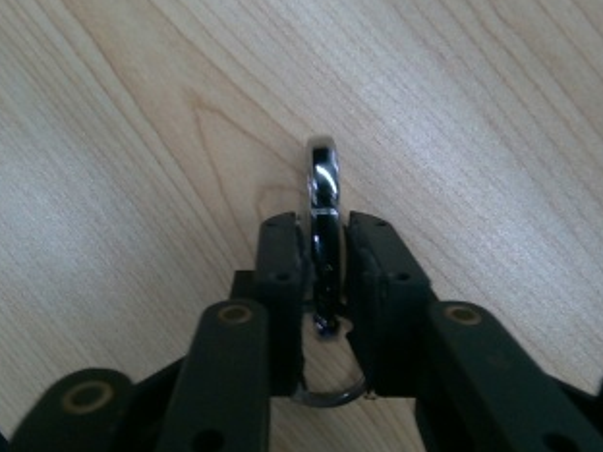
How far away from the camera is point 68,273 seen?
0.365 ft

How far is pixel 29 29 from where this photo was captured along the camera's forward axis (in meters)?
0.109

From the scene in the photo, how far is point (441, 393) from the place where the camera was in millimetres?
66

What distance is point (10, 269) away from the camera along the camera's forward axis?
11.1 centimetres

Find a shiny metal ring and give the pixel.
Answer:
[321, 182]

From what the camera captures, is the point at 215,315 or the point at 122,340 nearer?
the point at 215,315

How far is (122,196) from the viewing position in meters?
0.111

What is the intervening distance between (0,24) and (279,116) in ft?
0.259

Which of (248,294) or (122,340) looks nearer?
(248,294)

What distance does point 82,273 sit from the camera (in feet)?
0.365

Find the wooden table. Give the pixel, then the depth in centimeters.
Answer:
(505, 138), 11.1 centimeters

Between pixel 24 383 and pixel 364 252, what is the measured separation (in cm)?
10.1

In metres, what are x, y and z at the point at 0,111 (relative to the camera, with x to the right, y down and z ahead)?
(-0.081, -0.031, 0.110)

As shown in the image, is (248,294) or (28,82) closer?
(248,294)

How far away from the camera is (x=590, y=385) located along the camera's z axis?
0.114 m

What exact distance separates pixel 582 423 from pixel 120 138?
11.1 centimetres

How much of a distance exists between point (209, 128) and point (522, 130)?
3.22 inches

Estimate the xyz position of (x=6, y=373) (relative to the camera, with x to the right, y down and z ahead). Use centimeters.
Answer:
(-8.1, 4.1, 11.2)

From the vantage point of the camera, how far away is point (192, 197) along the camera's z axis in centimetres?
11.1
